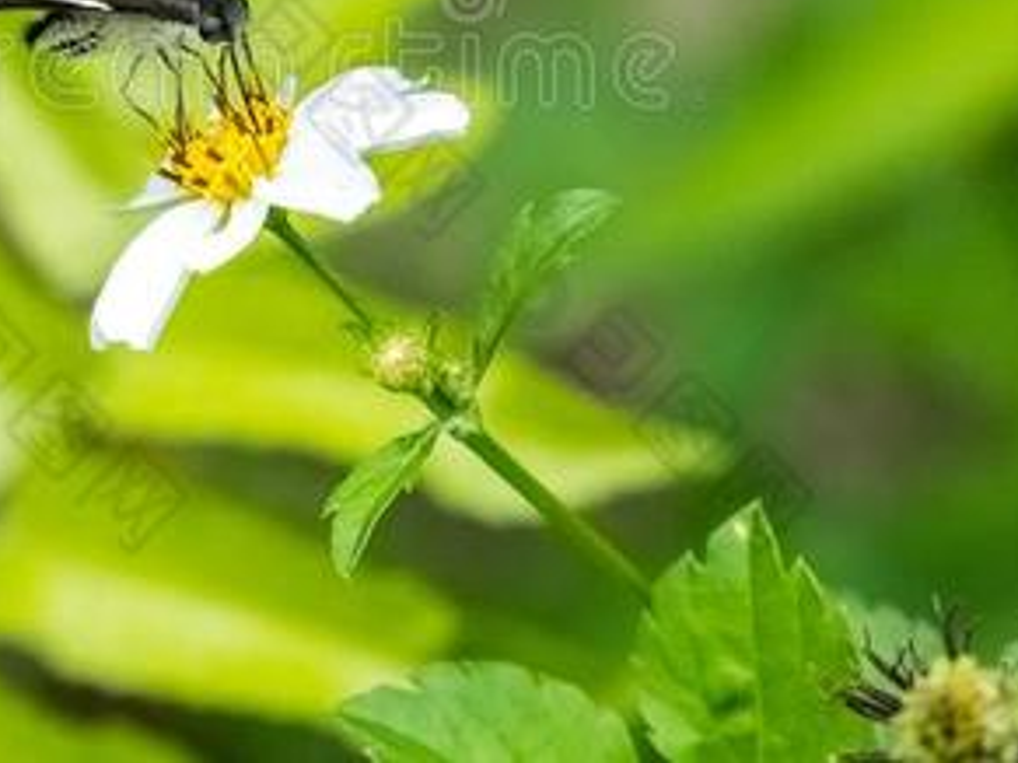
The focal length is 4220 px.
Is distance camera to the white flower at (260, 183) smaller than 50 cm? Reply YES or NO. YES
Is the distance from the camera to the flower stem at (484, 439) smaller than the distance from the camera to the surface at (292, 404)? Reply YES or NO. YES
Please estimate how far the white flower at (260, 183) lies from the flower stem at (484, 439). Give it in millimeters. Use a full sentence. The white flower at (260, 183) and the flower stem at (484, 439) are 24 mm apart.
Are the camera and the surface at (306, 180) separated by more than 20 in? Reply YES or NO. NO
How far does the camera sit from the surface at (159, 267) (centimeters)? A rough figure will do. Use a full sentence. Measured from the camera, the surface at (159, 267) is 27 cm away.
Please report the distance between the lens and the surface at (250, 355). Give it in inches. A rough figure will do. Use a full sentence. Looking through the camera, the surface at (250, 355) is about 15 in away.
